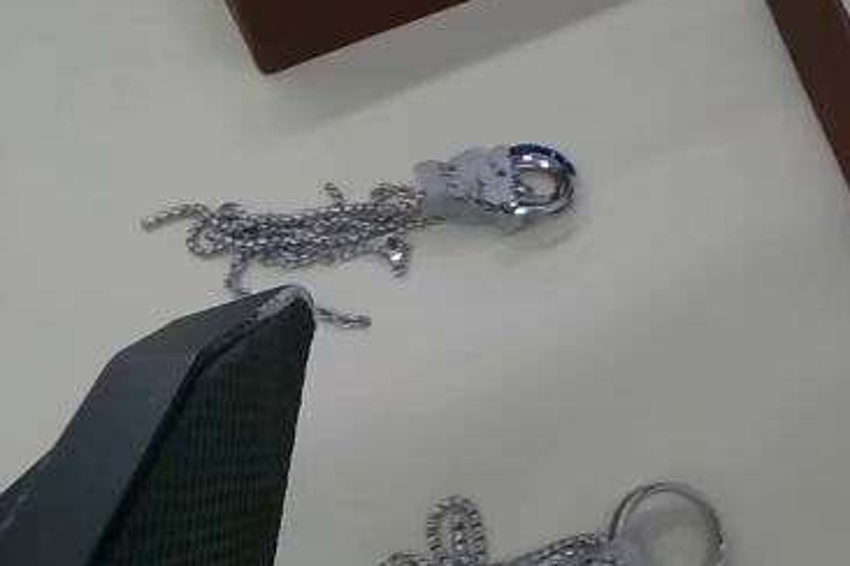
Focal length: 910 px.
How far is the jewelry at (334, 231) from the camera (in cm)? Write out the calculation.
Actual size ~ 8.5 cm
Opposite edges: (200, 257), (574, 185)
Apparent size = sqrt((574 - 200)**2 + (257 - 185)**2) = 381 px
Distance from the camera = focal length * actual size / apparent size = 910 * 8.5 / 381 = 20.3 cm
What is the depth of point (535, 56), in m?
0.232
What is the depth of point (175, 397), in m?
0.071
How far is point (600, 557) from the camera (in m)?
0.167
